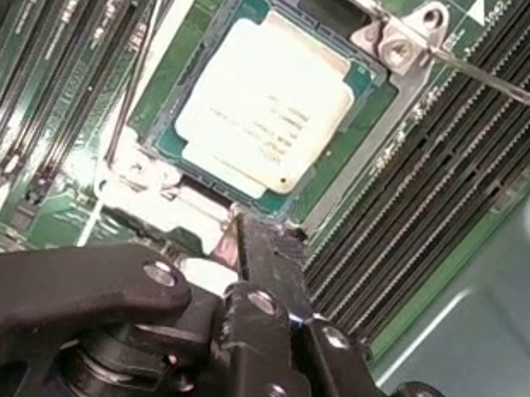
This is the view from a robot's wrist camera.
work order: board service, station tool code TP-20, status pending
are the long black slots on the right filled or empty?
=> they look empty, with nothing plugged into them.
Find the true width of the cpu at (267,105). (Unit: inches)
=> 1.7
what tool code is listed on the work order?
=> the tool code listed is TP-20.
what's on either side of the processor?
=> rows of long dark memory slots
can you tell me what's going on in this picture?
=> a black robotic gripper is reaching toward a silver-topped processor sitting on a green circuit board with long dark slots on both sides.
